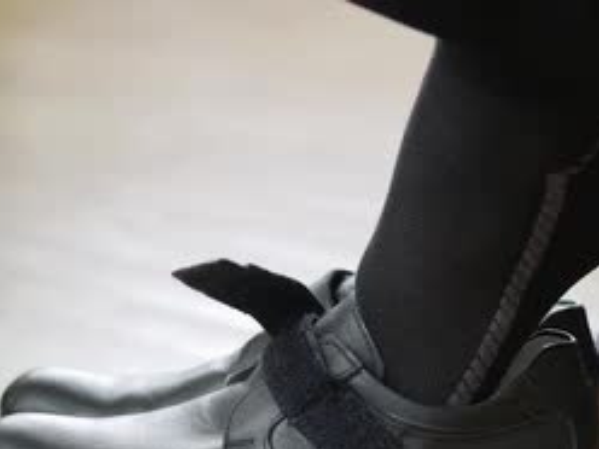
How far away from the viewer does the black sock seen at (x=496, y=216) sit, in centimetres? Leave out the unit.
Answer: 138.1
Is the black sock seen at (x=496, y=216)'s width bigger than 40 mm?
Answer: yes
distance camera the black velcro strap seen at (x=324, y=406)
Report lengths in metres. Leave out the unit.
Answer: 1.416
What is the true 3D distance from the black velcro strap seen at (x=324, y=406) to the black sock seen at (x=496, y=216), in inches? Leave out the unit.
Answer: 4.7
